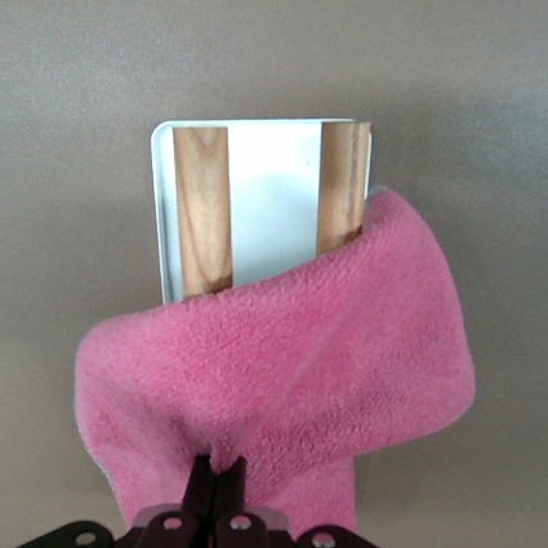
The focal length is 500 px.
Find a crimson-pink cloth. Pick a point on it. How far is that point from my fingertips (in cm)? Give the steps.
Where the fingertips would meet: pixel (218, 503), depth ≈ 16.4 cm
Crimson-pink cloth: pixel (328, 361), depth ≈ 16.4 cm
Ahead = object depth − fingertip depth = 16.4 − 16.4 = 0.0 cm
Right of the fingertips ≈ 3.6 cm
Down from the fingertips ≈ -4.7 cm
Distance = √(ahead² + right² + down²) = √(0.0² + 3.6² + (-4.7)²) = 5.9 cm
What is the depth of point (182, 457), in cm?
15.8
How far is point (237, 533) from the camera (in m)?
0.113
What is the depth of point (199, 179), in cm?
13.1
